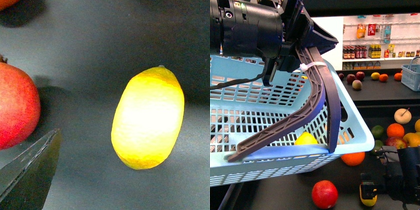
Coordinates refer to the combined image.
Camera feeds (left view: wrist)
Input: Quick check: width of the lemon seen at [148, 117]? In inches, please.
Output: ~1.9 in.
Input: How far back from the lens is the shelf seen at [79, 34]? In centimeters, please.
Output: ~24.0 cm.
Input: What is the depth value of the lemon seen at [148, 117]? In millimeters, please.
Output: ~134 mm.
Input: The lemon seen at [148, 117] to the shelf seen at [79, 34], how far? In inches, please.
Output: ~6.1 in.
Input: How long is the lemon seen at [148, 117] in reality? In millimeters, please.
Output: ~82 mm.
